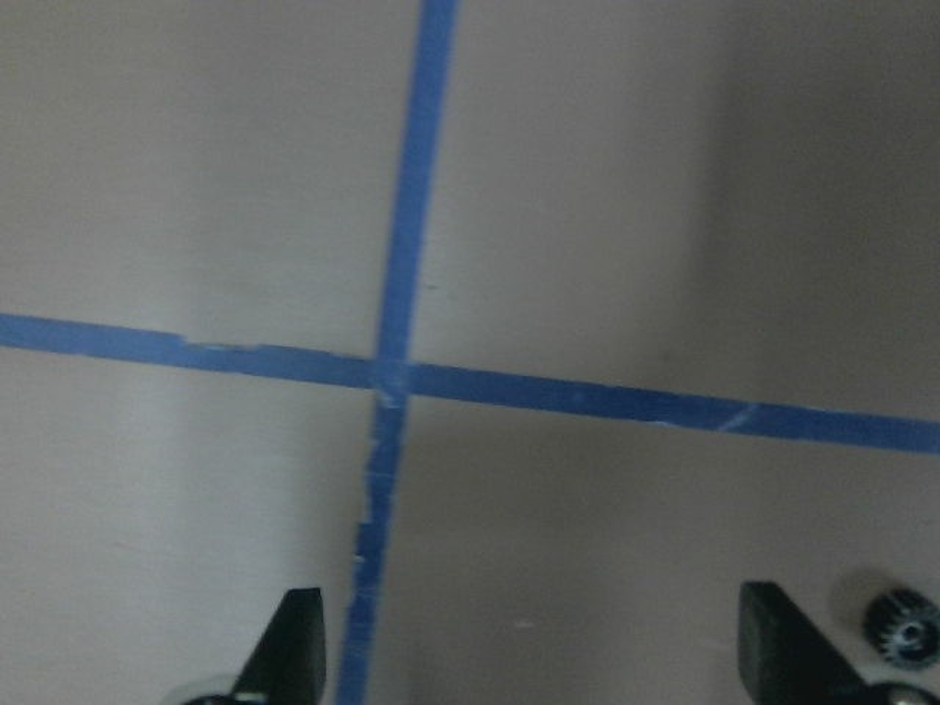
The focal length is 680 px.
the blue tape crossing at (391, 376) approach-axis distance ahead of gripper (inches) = 2.1
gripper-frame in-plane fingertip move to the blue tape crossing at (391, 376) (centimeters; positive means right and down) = (-3.8, -4.5)
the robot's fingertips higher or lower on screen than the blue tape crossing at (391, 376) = lower
